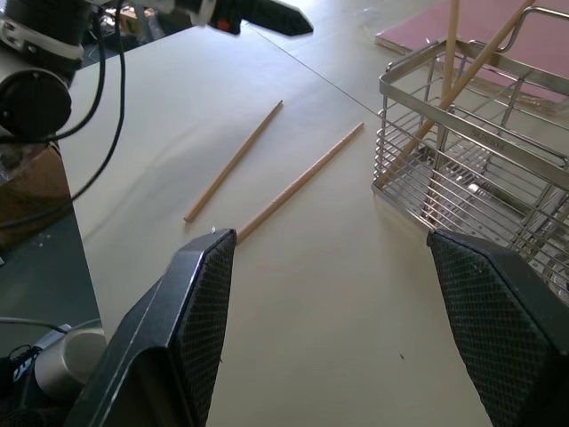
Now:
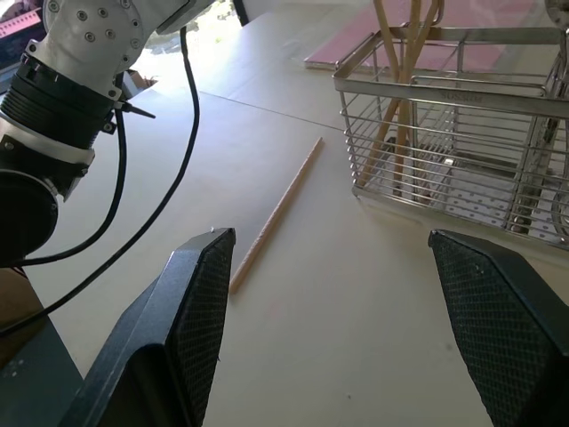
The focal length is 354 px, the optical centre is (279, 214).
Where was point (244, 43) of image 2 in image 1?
out of view
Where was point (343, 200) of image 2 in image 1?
[360, 192]
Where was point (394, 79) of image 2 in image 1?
[441, 95]
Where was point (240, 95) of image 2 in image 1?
[302, 53]
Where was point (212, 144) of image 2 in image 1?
[259, 97]
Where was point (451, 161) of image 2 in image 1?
[475, 188]
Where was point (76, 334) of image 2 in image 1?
[93, 237]
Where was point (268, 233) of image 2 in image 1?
[281, 201]
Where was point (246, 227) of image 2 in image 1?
[264, 189]
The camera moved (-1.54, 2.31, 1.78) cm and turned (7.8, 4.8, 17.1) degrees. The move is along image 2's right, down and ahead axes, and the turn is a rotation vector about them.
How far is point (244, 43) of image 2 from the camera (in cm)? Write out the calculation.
In image 1: out of view, so can't triangulate
Estimated depth ≈ 79.2 cm
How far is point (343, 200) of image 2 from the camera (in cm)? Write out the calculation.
In image 1: (360, 192)
Lens distortion: small
Without the rotation = (360, 192) rotated by (-7.8, -4.8, -17.1) degrees = (327, 221)
Disparity in y = 221 − 200 = 21 px
Pixels from centre = 221 − 214 = 7 px
Depth = (focal length × move down − pixels from centre × move ahead) ÷ disparity = (354 × 2.31 − 7 × 1.78) ÷ 21 = (817.74 − 12.46) ÷ 21 = 805.28 ÷ 21 = 38.3 cm
